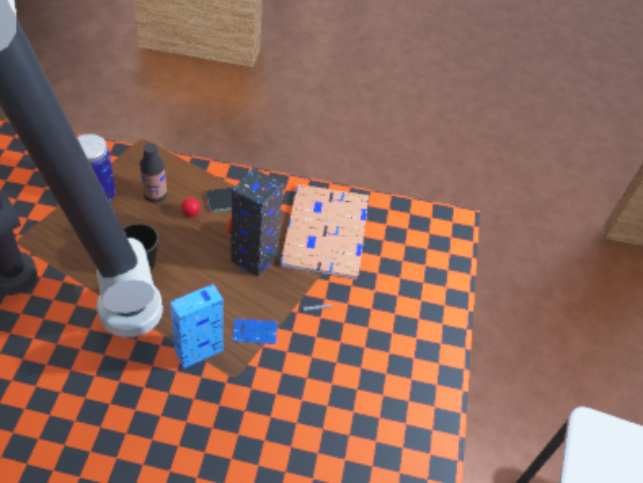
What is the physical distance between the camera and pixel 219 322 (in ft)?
4.194

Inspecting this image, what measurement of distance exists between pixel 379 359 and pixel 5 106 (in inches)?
31.98

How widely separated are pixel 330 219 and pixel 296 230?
0.086m

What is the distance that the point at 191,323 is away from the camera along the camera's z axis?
1.231 metres

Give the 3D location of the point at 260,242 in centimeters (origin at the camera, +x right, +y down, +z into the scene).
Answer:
(-12.2, 0.2, 140.5)

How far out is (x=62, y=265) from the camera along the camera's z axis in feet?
4.765

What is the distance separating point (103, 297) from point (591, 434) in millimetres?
1274

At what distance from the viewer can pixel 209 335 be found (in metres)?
1.291

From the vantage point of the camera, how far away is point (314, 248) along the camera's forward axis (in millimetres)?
1539

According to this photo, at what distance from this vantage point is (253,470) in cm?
120.3

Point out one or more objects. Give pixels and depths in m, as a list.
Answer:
- box (255, 221): 1.370 m
- book (325, 232): 1.574 m
- card (255, 332): 1.393 m

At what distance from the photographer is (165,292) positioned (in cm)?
143.4

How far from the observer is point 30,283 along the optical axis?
4.571 feet

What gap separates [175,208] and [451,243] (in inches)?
24.48

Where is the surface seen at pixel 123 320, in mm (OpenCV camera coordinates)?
(-382, 152, 1336)
